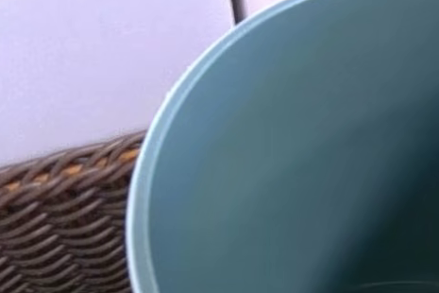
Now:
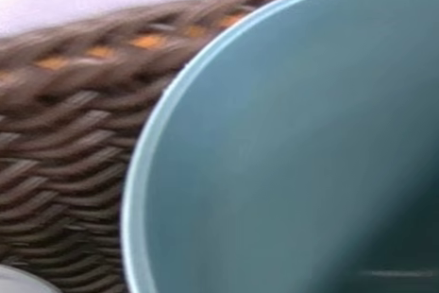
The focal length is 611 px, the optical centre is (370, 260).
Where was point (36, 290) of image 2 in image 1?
out of view
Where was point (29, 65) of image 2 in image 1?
[1, 188]
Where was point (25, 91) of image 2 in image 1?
out of view
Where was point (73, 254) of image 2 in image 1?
out of view
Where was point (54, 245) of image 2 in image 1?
out of view
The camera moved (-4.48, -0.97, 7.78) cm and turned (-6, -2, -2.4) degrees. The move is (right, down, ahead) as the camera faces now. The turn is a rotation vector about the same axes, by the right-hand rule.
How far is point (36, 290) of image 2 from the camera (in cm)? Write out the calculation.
Match in image 1: out of view, so can't triangulate
Estimated depth ≈ 14.5 cm
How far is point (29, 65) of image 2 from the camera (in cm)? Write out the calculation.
Match in image 1: (1, 188)
Lens distortion: too large to triangulate
Estimated depth ≈ 12.8 cm
